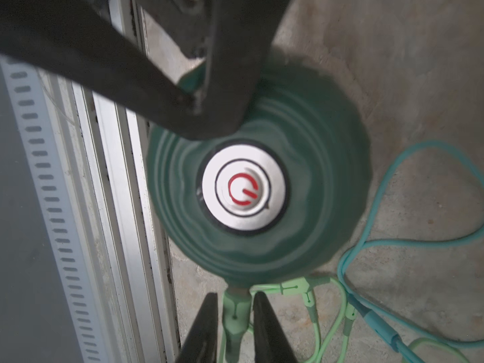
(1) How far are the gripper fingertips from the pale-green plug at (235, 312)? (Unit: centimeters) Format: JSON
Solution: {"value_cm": 1.4}
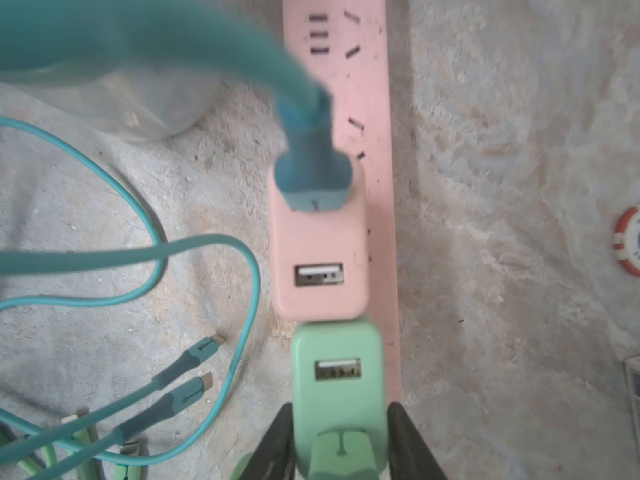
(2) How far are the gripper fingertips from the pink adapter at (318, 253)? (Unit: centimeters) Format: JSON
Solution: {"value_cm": 5.8}
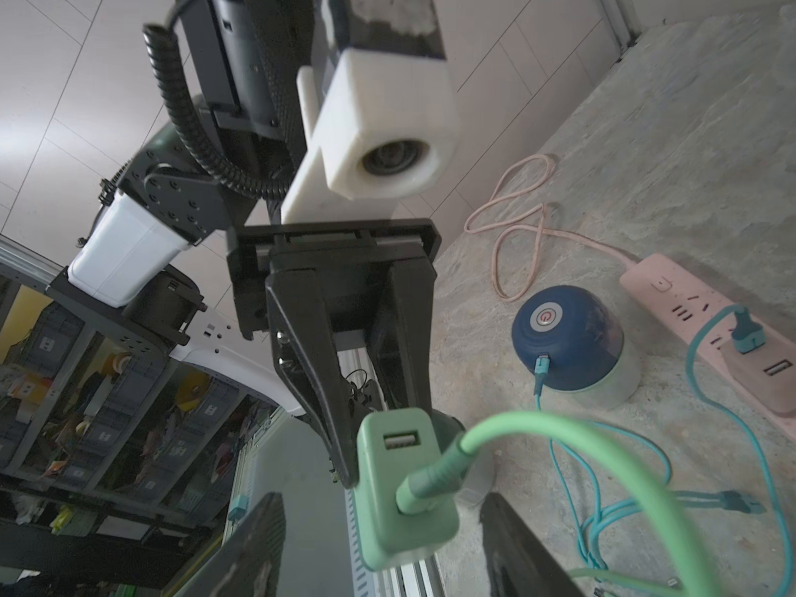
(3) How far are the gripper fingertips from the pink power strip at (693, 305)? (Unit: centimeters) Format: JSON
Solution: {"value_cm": 35.9}
